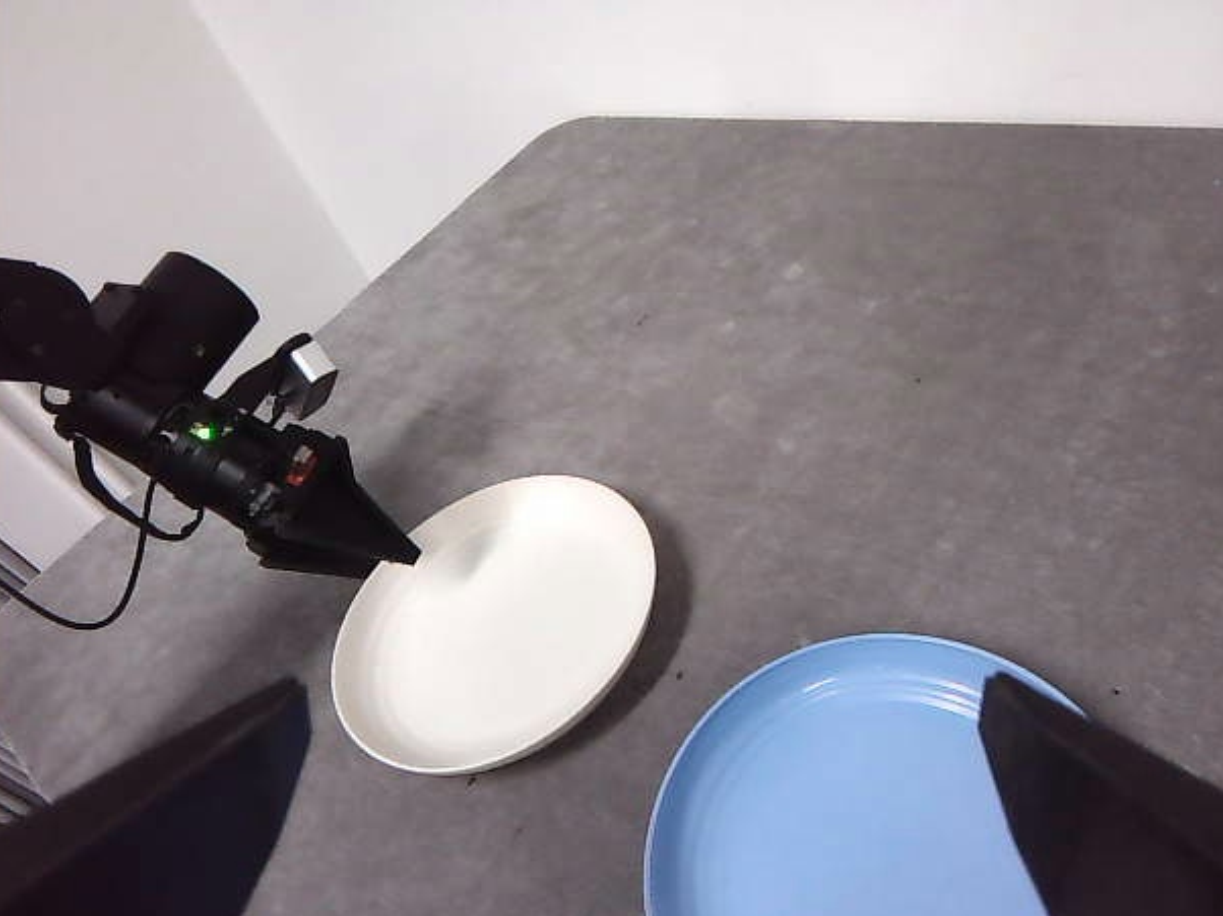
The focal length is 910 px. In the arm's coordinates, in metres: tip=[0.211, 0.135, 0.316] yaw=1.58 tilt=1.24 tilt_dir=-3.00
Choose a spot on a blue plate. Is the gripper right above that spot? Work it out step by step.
Blue plate: at (854, 813)
Going straight down, the gripper lands: below the image
Gap right in the image ≈ -0.009 m
Gap up in the image ≈ 0.130 m
Image right, in the arm's axes = (cos(yaw), sin(yaw)) = (cos(1.58), sin(1.58)) = (-0.009, 1.000)
Image up, in the arm's axes = (-sin(yaw), cos(yaw)) = (-1.000, -0.009)
Move = gap right * image right + gap up * image up = -0.009 * (-0.009, 1.000) + 0.130 * (-1.000, -0.009) = (-0.130, -0.010) m
Target = tip + move = (0.211, 0.135) + (-0.130, -0.010) = (0.081, 0.125) m
Length of the move = sqrt((-0.130)^2 + (-0.010)^2) = 0.130 m
Lined up (within 0.02 m)? 0.130 >= 0.02, so no
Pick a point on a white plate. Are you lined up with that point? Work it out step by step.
White plate: at (508, 628)
Going straight down, the gripper lands: below the image
Gap right in the image ≈ -0.186 m
Gap up in the image ≈ 0.272 m
Image right, in the arm's axes = (cos(yaw), sin(yaw)) = (cos(1.58), sin(1.58)) = (-0.009, 1.000)
Image up, in the arm's axes = (-sin(yaw), cos(yaw)) = (-1.000, -0.009)
Move = gap right * image right + gap up * image up = -0.186 * (-0.009, 1.000) + 0.272 * (-1.000, -0.009) = (-0.270, -0.188) m
Target = tip + move = (0.211, 0.135) + (-0.270, -0.188) = (-0.059, -0.053) m
Length of the move = sqrt((-0.270)^2 + (-0.188)^2) = 0.329 m
Lined up (within 0.02 m)? 0.329 >= 0.02, so no
